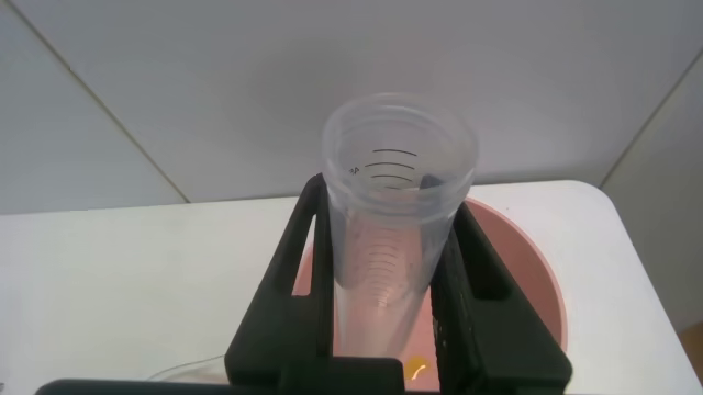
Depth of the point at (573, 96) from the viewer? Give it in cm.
24 cm
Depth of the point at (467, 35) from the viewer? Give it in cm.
21 cm
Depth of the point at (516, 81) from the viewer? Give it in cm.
24 cm
